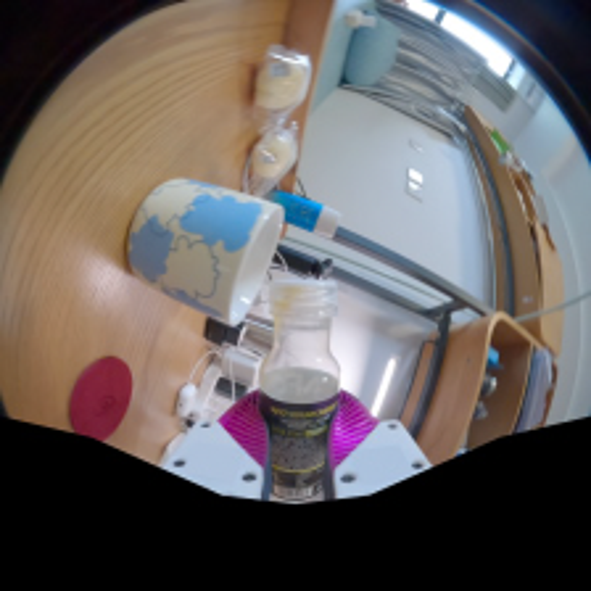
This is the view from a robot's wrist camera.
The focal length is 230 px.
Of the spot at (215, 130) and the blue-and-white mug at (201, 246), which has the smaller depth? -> The blue-and-white mug at (201, 246)
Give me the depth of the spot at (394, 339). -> Approx. 60.1 cm
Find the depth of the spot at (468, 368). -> Approx. 37.5 cm
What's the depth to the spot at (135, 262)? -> Approx. 11.4 cm
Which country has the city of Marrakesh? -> Marrakesh is in Morocco.
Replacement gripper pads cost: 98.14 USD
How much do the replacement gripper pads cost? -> The replacement gripper pads cost 98.14 USD.
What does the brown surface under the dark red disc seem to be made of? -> It seems to be made of wood.
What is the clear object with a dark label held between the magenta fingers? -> A bottle
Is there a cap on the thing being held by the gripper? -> No, its top is open.
